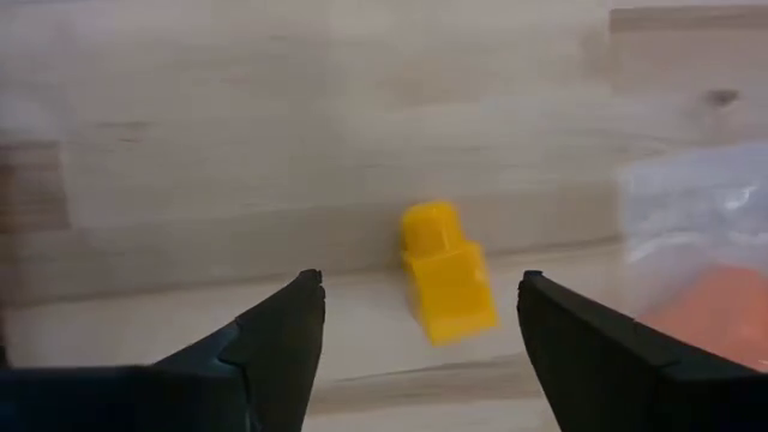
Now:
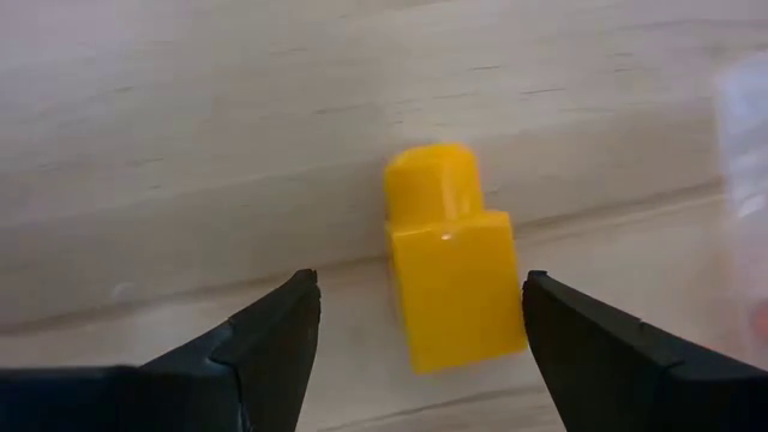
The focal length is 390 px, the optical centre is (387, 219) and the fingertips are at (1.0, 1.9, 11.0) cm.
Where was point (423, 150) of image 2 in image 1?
[425, 206]
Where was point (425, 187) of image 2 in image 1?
[431, 231]
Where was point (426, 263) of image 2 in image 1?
[435, 277]
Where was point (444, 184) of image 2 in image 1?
[442, 228]
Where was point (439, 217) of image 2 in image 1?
[441, 249]
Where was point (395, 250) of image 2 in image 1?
[414, 269]
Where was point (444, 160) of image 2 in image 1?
[441, 214]
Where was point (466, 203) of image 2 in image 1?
[454, 239]
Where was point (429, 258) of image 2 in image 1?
[436, 274]
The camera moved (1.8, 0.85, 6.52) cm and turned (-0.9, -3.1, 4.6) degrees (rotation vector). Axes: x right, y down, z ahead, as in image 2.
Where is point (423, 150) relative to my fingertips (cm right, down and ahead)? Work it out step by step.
Match in image 1: (425, 206)
Lens distortion: small
With the camera's turn undone = (425, 206) rotated by (0.9, 3.1, -4.6) degrees = (445, 196)
Disparity in y = 196 - 150 = 46 px
Pixels from centre = 196 - 219 = -23 px
Depth = (focal length * move down - pixels from centre * move ahead) / disparity = (390 * 0.85 - (-23) * 6.52) / 46 = (331.5 - (-149.96)) / 46 = 481.46 / 46 = 10.5 cm
Right of the camera = (x - centre x) * depth / focal length = (423 - 387) * 10.5 / 390 = 1.0 cm
Down from the camera = (y - centre y) * depth / focal length = (150 - 219) * 10.5 / 390 = -1.9 cm
From the fingertips = (right, down, depth) - fingertips = (1.0, -1.9, 10.5) - (1.0, 1.9, 11.0) = (0.0, -3.8, -0.5) cm
Between the fingers? no
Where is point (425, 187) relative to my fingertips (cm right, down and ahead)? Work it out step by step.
Match in image 1: (431, 231)
Lens distortion: small
With the camera's turn undone = (431, 231) rotated by (0.9, 3.1, -4.6) degrees = (453, 221)
Disparity in y = 221 - 187 = 34 px
Pixels from centre = 221 - 219 = 2 px
Depth = (focal length * move down - pixels from centre * move ahead) / disparity = (390 * 0.85 - 2 * 6.52) / 34 = (331.5 - 13.04) / 34 = 318.46 / 34 = 9.4 cm
Right of the camera = (x - centre x) * depth / focal length = (425 - 387) * 9.4 / 390 = 0.9 cm
Down from the camera = (y - centre y) * depth / focal length = (187 - 219) * 9.4 / 390 = -0.8 cm
From the fingertips = (right, down, depth) - fingertips = (0.9, -0.8, 9.4) - (1.0, 1.9, 11.0) = (-0.1, -2.7, -1.6) cm
Between the fingers? no
